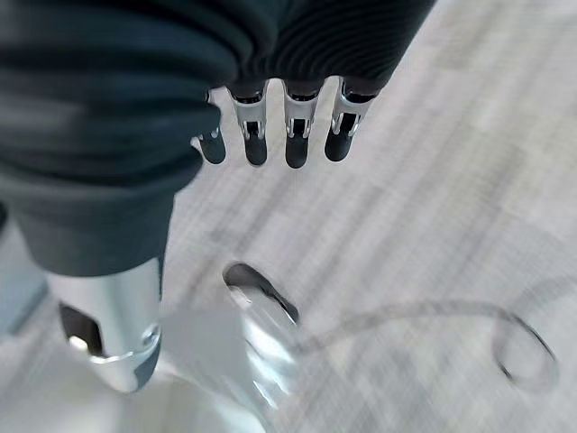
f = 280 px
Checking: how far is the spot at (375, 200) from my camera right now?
Approximately 62.5 centimetres.
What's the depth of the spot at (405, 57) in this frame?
It's 67.1 centimetres away.
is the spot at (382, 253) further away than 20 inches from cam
yes
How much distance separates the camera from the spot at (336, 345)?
I'd estimate 59.0 centimetres.
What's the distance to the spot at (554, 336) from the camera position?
55.9 centimetres, roughly.
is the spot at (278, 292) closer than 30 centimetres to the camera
no
